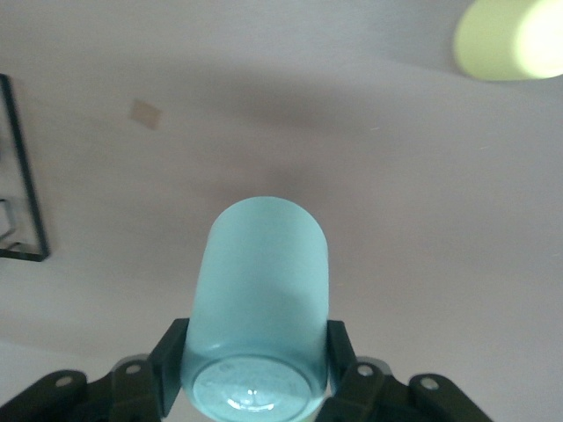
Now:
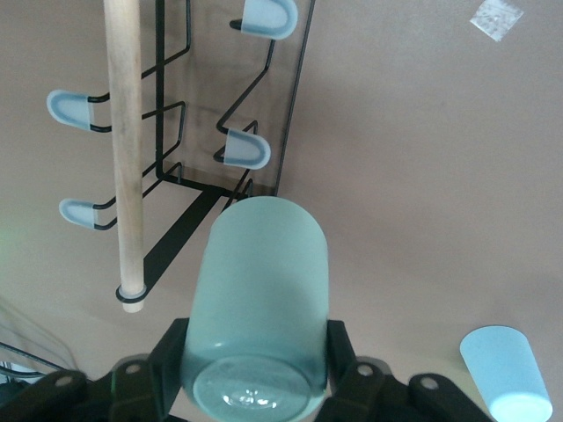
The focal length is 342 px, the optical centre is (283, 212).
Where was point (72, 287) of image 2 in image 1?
out of view
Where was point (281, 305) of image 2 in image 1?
moved
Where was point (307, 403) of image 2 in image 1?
moved
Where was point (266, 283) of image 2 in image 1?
moved
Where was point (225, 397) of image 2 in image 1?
moved
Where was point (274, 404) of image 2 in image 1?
moved
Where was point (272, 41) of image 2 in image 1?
out of view
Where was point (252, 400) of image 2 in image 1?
moved
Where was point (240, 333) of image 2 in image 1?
moved
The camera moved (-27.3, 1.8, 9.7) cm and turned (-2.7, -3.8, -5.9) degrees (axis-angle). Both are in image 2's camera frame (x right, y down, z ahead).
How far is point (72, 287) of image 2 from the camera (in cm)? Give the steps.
Match in image 1: out of view, so can't triangulate
Depth by eye ~ 49.6 cm
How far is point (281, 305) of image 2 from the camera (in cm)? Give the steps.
Match in image 1: it moved, so can't triangulate
Depth by eye ~ 12.8 cm
